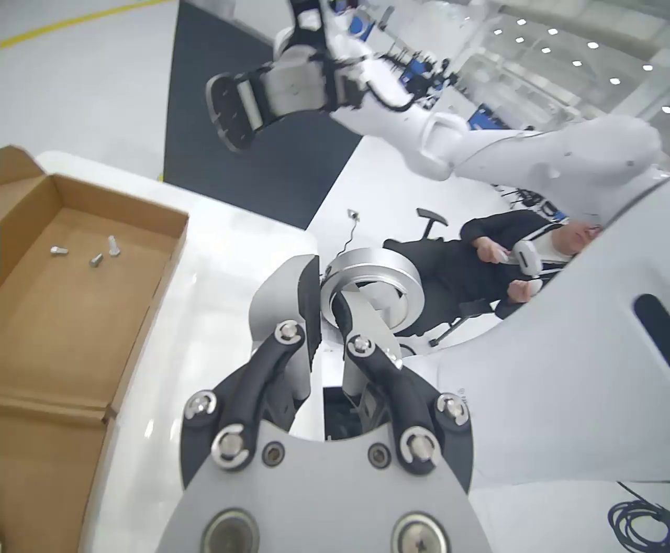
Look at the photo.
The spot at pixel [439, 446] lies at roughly 2.6 in from the camera.
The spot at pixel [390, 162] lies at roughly 129.2 in from the camera.
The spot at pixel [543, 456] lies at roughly 10.3 in from the camera.
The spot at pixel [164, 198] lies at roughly 20.1 in from the camera.
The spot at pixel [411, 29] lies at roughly 198.0 in from the camera.
